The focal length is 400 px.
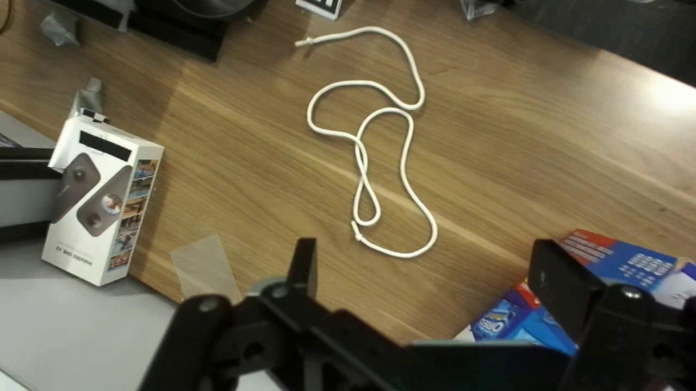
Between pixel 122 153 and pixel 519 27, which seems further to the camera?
pixel 122 153

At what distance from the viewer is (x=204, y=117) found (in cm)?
62.4

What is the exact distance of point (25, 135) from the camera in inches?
25.91

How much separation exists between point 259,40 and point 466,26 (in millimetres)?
297

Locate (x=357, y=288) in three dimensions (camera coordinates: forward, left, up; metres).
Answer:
(0.601, -0.011, -0.137)

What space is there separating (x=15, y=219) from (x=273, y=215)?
1.221ft

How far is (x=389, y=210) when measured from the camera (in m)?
0.578

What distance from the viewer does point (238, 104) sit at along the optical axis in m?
0.610

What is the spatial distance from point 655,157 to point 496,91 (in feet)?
0.692

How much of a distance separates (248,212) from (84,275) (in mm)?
269

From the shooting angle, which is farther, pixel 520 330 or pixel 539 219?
pixel 539 219

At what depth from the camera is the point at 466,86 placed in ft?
1.768

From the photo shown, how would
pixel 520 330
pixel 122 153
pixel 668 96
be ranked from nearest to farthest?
pixel 520 330
pixel 668 96
pixel 122 153

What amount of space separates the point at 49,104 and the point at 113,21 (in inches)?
7.94

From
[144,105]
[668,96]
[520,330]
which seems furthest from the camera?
[144,105]

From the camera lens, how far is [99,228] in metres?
0.604

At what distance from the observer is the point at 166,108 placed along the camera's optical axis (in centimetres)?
63.6

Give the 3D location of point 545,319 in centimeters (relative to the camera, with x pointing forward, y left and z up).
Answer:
(40.8, -19.9, -12.4)

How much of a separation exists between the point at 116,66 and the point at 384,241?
0.517 metres

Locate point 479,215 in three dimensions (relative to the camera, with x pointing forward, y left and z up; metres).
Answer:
(0.552, -0.180, -0.024)

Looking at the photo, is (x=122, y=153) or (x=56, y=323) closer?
(x=56, y=323)

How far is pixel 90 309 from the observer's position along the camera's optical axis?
1.885 feet

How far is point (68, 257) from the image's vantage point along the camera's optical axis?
618mm
